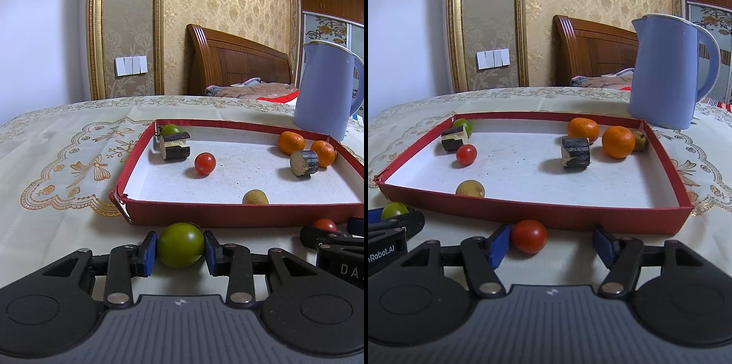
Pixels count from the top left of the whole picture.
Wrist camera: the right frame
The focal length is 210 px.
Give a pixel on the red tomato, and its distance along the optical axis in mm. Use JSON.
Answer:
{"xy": [529, 236], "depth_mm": 142}

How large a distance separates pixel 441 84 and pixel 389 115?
0.420 meters

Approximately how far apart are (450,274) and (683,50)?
1.562 feet

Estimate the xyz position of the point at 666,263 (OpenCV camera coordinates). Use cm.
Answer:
(4.5, 3.2, 6.7)

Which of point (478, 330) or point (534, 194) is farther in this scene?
point (534, 194)

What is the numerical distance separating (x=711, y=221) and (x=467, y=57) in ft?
3.450

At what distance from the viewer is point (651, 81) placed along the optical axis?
0.341 meters

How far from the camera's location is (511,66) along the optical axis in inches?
38.07

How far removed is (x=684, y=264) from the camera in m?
0.071

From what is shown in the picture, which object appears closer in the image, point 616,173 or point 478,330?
point 478,330

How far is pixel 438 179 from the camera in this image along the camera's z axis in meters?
0.234

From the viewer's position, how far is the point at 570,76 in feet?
3.642

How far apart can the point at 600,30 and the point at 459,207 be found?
152.4 centimetres

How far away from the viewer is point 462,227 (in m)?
0.176

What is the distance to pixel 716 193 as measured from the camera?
0.648ft

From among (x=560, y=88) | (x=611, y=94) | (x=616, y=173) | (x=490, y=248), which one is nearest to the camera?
(x=490, y=248)

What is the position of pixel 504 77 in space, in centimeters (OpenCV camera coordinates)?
(-23.7, -54.4, 97.9)

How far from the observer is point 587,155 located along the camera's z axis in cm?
22.5
